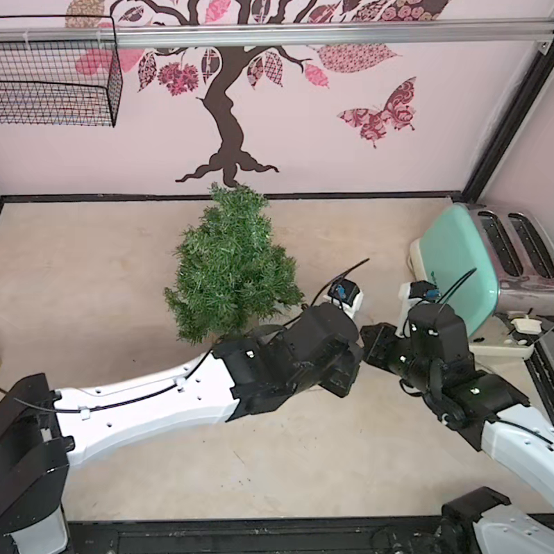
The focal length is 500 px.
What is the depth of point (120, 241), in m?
1.168
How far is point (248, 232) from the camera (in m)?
0.629
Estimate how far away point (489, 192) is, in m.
1.232
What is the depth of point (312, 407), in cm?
89.2
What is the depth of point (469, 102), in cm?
111.7
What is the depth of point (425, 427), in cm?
87.8
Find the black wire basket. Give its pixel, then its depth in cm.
(87, 87), 83.9 cm
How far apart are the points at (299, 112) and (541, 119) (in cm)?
49.5
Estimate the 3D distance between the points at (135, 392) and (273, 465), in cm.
47.1
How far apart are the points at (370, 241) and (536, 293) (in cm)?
34.0
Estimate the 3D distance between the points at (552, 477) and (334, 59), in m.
0.810
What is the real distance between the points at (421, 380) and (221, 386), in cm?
31.5
